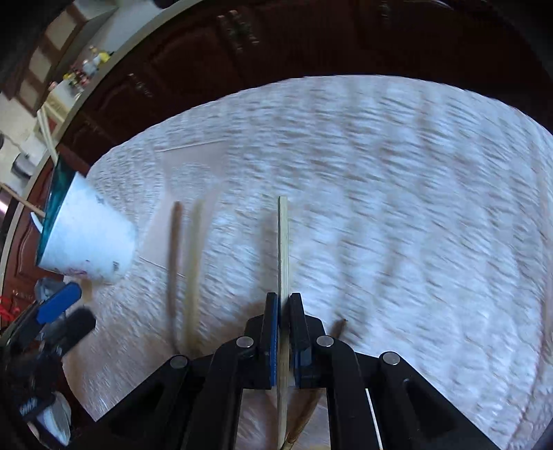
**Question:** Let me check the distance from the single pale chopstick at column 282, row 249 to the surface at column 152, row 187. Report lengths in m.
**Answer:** They're about 0.197m apart.

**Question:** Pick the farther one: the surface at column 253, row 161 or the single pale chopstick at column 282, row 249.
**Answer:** I think the surface at column 253, row 161.

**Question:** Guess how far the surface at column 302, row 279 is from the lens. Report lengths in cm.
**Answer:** Its depth is about 13.4cm.

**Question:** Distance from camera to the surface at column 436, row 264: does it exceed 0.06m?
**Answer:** Yes.

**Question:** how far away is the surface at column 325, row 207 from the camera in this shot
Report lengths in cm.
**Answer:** Around 14.4cm.

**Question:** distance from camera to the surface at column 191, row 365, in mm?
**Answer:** About 69mm from the camera.

